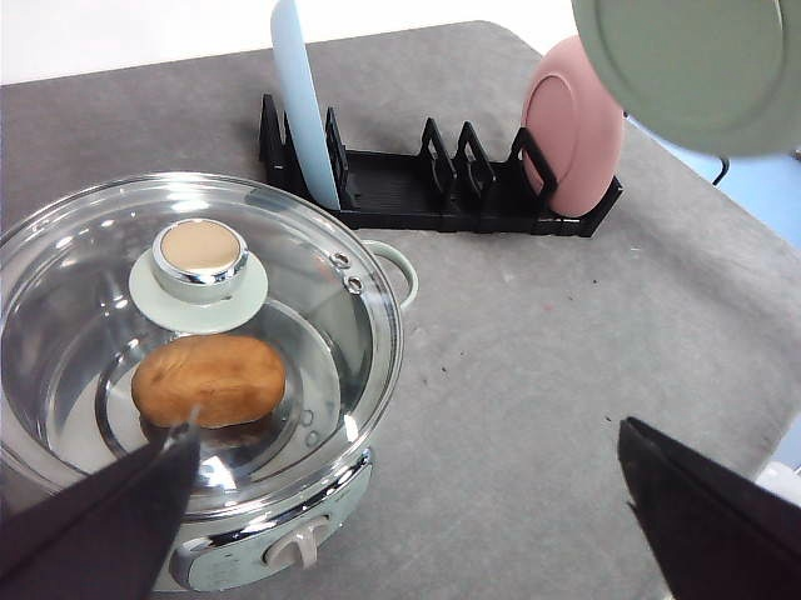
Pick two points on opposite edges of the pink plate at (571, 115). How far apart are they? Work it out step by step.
True size ≈ 17.7 cm
Edge pixels: (549, 51), (600, 199)
Size in pixels = √((600 - 549)² + (199 - 51)²) = 157 px
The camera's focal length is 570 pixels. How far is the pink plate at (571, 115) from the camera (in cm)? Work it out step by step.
Depth = focal length · true size / size in pixels = 570 · 17.7 / 157 = 64.3 cm
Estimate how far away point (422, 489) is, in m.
0.455
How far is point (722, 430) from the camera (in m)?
0.583
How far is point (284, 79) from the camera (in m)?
0.477
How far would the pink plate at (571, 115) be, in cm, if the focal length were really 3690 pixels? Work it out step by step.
Depth = focal length · true size / size in pixels = 3690 · 17.7 / 157 = 416.0 cm
